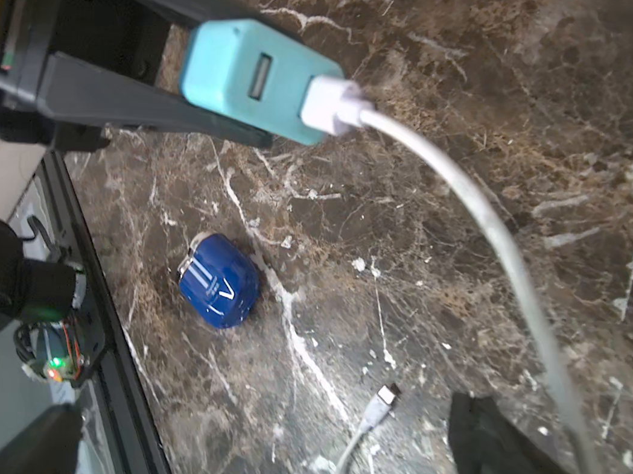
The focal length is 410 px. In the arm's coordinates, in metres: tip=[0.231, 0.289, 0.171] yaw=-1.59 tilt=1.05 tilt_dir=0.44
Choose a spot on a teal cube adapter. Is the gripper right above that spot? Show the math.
Teal cube adapter: pixel (250, 72)
Spot straight below the gripper: (458, 409)
Gap right in the picture ≈ 0.006 m, ignoring height (the point only appears left of the landing spot because of the viewpoint)
Gap up in the picture ≈ 0.082 m
Picture right, in the arm's axes = (cos(yaw), sin(yaw)) = (cos(-1.59), sin(-1.59)) = (-0.019, -1.000)
Picture up, in the arm's axes = (-sin(yaw), cos(yaw)) = (1.000, -0.019)
Move = gap right × picture right + gap up × picture up = 0.006 × (-0.019, -1.000) + 0.082 × (1.000, -0.019) = (0.082, -0.008) m
Target = tip + move = (0.231, 0.289) + (0.082, -0.008) = (0.313, 0.281) m
Length of the move = √(0.082² + (-0.008)²) = 0.082 m
Lined up (within 0.02 m)? 0.082 ≥ 0.02, so no
